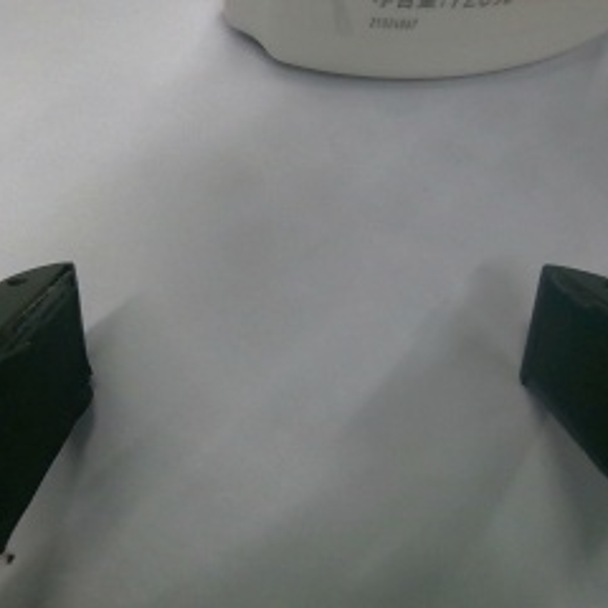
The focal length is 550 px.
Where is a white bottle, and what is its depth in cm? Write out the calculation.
Location: (383, 39)
Edges: (257, 39), (589, 39)
Span in pixels = 589 - 257 = 332 px
Real span ≈ 8.4 cm
Distance from the camera = focal length * real span / span in pixels = 550 * 8.4 / 332 = 13.9 cm
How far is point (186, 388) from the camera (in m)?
0.102
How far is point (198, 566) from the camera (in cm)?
9.0
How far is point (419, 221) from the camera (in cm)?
11.8
